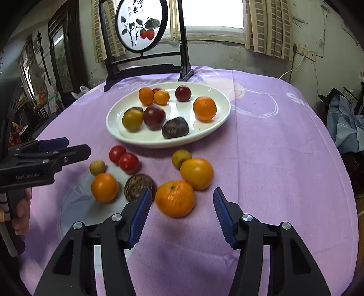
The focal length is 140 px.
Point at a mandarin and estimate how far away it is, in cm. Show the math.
Location: (175, 199)
Edge pixels: (175, 180), (175, 218)
Apparent size = 218 − 180 = 38 px
Physical size ≈ 4.0 cm
Depth = focal length × physical size / apparent size = 140 × 4.0 / 38 = 14.7 cm
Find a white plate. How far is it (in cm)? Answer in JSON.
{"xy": [204, 134], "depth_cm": 19.6}
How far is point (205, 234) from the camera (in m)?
0.132
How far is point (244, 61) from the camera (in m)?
0.790
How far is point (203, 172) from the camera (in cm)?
15.5
